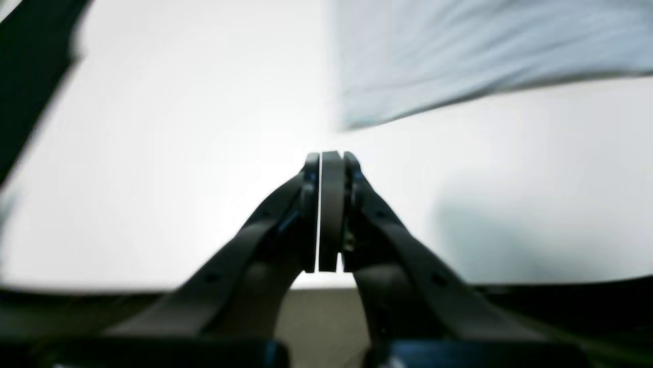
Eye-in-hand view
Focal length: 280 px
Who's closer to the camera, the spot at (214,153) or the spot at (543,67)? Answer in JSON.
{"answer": "spot at (543,67)"}
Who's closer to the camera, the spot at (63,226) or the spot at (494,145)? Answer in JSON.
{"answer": "spot at (494,145)"}
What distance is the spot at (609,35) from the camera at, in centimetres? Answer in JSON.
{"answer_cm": 18.2}
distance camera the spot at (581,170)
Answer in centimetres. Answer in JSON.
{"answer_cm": 17.1}
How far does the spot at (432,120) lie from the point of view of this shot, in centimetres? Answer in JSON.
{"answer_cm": 20.6}
